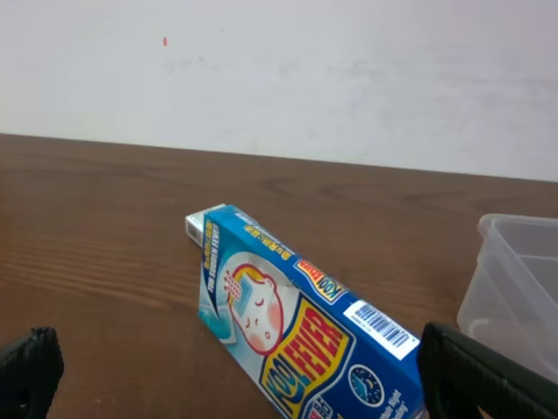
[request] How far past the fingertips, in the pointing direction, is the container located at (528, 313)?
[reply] Roughly 10.3 cm.
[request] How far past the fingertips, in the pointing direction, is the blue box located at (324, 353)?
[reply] Roughly 8.0 cm.
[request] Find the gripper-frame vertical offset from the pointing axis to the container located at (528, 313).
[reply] Down by 8.2 cm.
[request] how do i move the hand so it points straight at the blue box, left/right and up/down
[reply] Right by 5.2 cm, down by 8.9 cm.
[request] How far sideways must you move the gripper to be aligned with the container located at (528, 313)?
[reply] Right by 17.9 cm.
